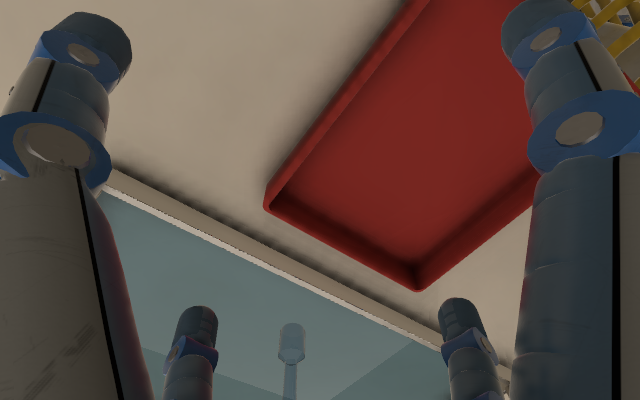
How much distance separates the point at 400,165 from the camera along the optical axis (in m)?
0.47

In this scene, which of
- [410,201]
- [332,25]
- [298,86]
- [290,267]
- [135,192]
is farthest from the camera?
[290,267]

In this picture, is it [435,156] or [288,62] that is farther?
[435,156]

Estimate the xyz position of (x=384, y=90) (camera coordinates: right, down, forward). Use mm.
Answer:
(74, -126, 418)

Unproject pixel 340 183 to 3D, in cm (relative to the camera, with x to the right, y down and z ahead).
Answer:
(2.8, -2.2, 48.8)

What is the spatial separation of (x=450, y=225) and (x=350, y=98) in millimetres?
265

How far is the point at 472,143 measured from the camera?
0.46 metres

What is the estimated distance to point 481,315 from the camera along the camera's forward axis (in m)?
0.66

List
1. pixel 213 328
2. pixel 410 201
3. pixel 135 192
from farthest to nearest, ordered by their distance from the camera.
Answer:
pixel 410 201, pixel 135 192, pixel 213 328

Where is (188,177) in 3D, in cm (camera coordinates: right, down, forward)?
(-17.5, -3.0, 48.3)

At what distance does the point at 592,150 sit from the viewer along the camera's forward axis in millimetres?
57

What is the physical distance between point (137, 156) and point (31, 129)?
45.0 cm

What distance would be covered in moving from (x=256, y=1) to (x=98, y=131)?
0.35 meters

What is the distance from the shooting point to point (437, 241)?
0.55 meters

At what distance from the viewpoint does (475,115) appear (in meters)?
0.44

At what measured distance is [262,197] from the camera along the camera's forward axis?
0.50m

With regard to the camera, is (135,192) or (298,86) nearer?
(298,86)

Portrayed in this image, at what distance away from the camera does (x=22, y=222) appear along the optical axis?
50 millimetres

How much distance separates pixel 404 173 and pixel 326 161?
105mm

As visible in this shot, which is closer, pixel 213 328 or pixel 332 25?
pixel 213 328

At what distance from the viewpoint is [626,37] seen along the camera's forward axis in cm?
48.1

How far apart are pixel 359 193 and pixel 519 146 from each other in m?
0.21

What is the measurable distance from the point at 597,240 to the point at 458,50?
0.40 metres
